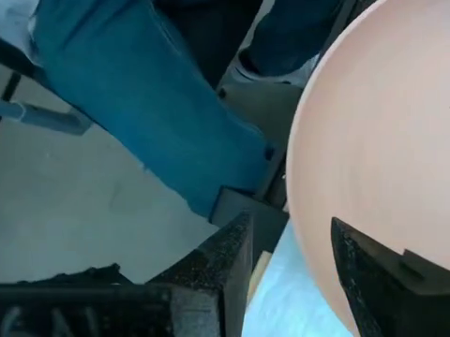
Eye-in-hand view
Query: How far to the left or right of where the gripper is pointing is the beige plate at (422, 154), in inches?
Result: Right: 2.8 in.
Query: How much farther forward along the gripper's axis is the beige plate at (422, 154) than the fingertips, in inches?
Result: Approx. 1.8 in.
